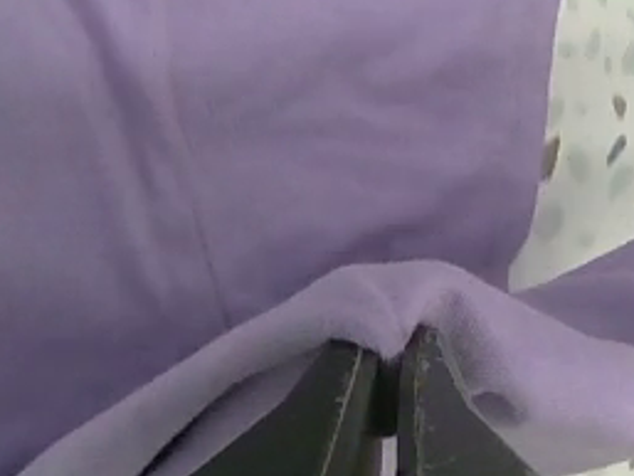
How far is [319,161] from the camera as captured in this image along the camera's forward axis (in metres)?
0.332

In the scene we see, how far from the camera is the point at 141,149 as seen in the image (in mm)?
297

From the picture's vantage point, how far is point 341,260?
33.9cm

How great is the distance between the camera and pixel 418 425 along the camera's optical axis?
10.0 cm

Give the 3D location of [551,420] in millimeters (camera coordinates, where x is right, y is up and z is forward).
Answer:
(39, -30, 156)

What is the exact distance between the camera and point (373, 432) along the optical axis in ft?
0.329

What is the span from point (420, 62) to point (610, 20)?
0.113 m

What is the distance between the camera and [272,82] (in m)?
0.319

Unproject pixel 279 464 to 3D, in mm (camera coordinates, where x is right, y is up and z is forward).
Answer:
(-3, -21, 92)

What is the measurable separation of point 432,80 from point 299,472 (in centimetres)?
28.3

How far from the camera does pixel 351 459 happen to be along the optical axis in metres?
0.094

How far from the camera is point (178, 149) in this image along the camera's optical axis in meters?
0.303

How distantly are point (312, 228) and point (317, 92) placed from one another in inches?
1.82

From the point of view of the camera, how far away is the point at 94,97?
0.287 m

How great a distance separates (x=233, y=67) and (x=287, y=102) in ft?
0.075

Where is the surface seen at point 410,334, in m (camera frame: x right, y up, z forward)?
(0.014, -0.014, 0.139)
